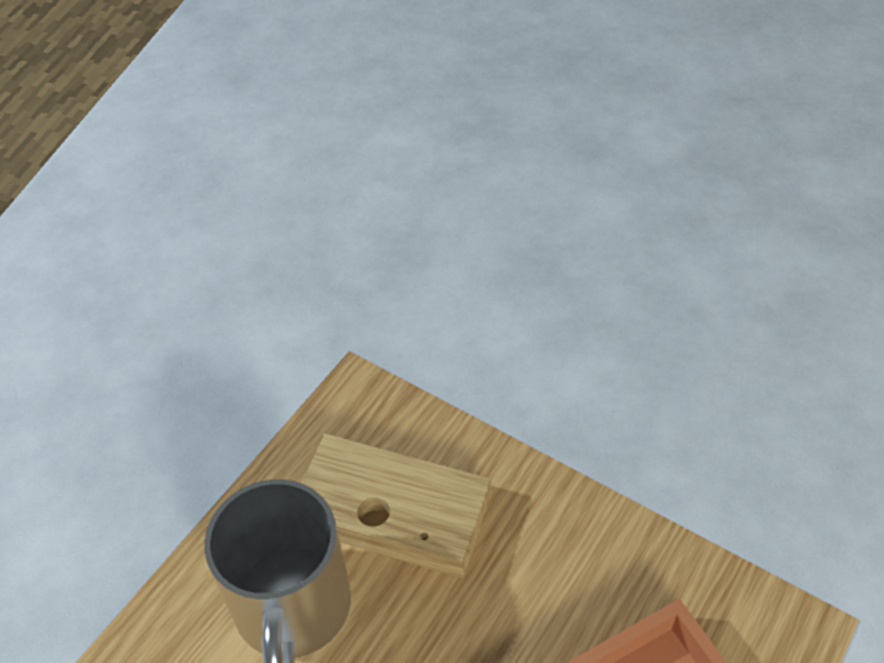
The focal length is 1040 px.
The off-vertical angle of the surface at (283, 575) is 90 deg.
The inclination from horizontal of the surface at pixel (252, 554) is 90 deg.
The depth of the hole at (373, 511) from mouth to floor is 0.6 inches.
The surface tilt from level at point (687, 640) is 86 deg.
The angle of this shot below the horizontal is 52 deg.
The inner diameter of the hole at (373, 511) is 0.8 inches.
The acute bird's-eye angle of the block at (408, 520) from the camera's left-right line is 18 deg.
